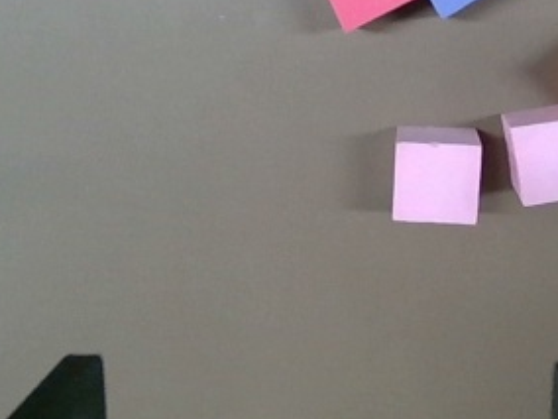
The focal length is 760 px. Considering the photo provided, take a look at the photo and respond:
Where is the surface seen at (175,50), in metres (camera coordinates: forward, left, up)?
(0.614, 0.082, 0.128)

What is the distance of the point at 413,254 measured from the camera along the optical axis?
631 millimetres

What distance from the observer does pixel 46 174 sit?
2.180ft

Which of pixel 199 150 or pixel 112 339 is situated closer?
pixel 199 150

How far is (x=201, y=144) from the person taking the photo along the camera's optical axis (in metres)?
0.63

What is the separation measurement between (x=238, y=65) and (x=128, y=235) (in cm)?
17.4

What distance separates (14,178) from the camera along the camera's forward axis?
2.199 ft

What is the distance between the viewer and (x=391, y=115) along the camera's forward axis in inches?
23.61

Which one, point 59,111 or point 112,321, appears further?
point 112,321

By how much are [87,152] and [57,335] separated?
168mm

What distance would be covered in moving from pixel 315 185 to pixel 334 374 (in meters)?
0.17

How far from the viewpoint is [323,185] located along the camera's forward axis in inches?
24.67

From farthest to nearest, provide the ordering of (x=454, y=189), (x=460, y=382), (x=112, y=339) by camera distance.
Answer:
1. (x=112, y=339)
2. (x=460, y=382)
3. (x=454, y=189)

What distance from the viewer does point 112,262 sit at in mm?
678

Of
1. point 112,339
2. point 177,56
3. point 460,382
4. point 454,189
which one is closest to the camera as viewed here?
point 454,189

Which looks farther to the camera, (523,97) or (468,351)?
(468,351)

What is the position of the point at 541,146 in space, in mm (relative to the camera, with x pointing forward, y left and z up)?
(528, -188, 44)

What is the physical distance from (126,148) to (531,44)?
33.8 cm

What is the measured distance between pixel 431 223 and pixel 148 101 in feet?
0.82

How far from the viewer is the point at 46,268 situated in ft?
2.27

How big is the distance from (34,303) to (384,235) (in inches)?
12.19

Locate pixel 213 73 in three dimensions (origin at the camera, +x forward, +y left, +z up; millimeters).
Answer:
(614, 52, 109)

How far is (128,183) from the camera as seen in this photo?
2.149 feet
